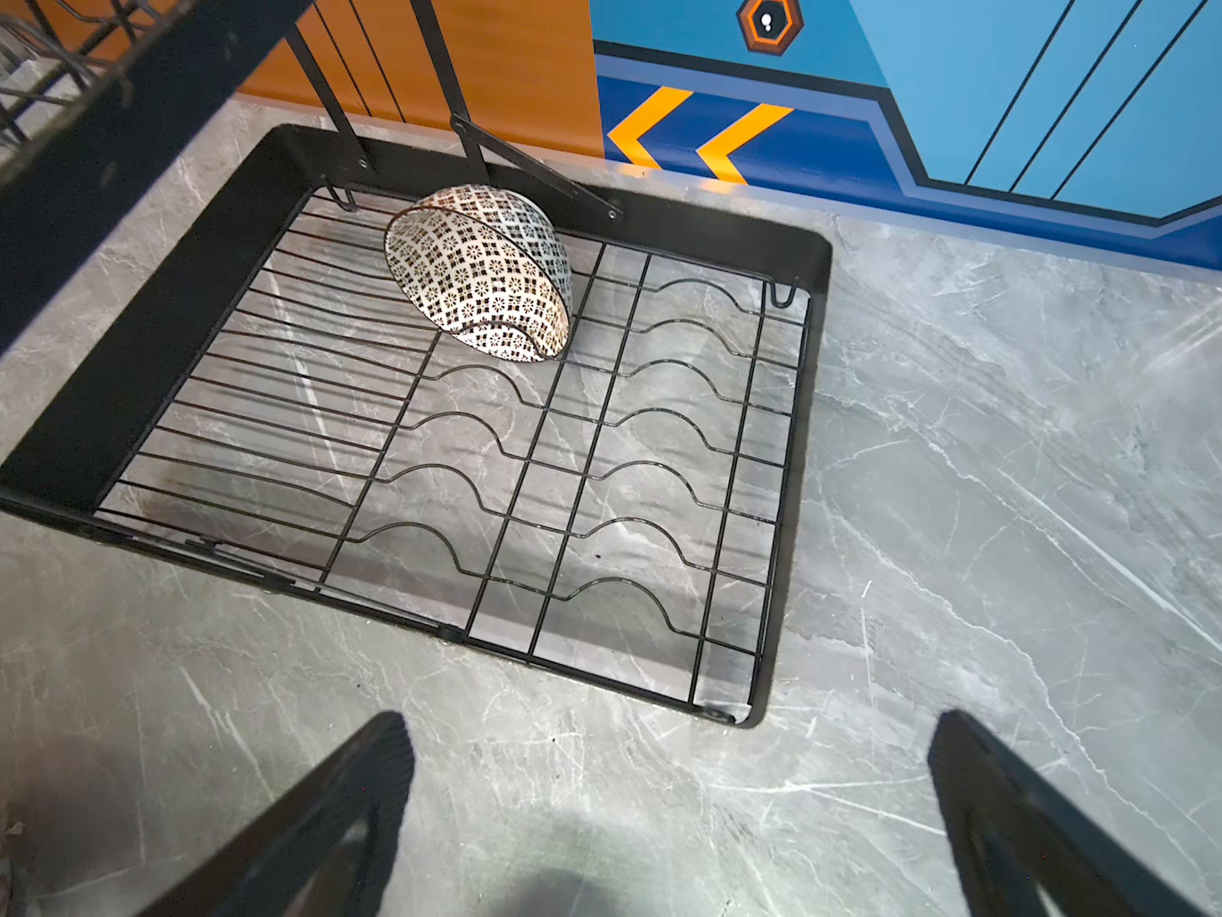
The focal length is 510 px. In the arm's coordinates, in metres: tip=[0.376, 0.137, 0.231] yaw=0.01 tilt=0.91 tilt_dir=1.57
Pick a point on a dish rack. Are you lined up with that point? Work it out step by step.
Dish rack: pixel (552, 513)
Where the gripper would land if lowered vertically: (677, 721)
Offset right in the picture ≈ -0.081 m
Offset up in the picture ≈ 0.111 m
Picture right, in the arm's axes = (cos(yaw), sin(yaw)) = (cos(0.01), sin(0.01)) = (1.000, 0.010)
Picture up, in the arm's axes = (-sin(yaw), cos(yaw)) = (-0.010, 1.000)
Move = offset right × picture right + offset up × picture up = -0.081 × (1.000, 0.010) + 0.111 × (-0.010, 1.000) = (-0.082, 0.110) m
Goal = tip + move = (0.376, 0.137) + (-0.082, 0.110) = (0.294, 0.247) m
Length of the move = √((-0.082)² + 0.110²) = 0.137 m
Lined up (within 0.02 m)? 0.137 ≥ 0.02, so no
